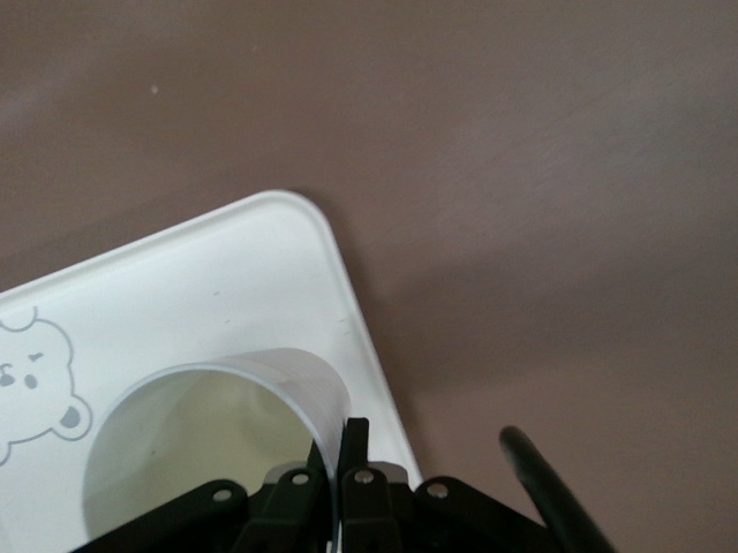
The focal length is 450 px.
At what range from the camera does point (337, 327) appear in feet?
0.870

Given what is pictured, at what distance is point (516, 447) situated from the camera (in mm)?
127

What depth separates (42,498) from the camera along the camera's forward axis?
29.6 centimetres

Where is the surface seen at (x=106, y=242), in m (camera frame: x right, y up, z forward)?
(-0.164, 0.022, 0.274)

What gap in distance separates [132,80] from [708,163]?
33.2 centimetres

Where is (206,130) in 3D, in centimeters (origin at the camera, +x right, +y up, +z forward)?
(-9.7, 8.7, 26.2)

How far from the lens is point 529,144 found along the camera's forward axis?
0.814 feet

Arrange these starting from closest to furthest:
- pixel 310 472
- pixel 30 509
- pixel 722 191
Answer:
pixel 310 472 < pixel 722 191 < pixel 30 509

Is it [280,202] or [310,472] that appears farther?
[280,202]

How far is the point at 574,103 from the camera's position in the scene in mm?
244

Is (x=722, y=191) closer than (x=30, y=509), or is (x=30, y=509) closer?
(x=722, y=191)

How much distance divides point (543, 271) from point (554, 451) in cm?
10.8

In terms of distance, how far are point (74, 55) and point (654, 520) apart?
0.444 metres

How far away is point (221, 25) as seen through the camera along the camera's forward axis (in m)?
0.255

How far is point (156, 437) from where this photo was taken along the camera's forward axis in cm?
17.9

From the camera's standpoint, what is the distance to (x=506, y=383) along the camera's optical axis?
0.864 ft

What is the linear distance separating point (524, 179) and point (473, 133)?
0.126 ft

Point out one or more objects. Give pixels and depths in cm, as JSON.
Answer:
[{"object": "cream bear tray", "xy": [231, 278], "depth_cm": 26.7}]
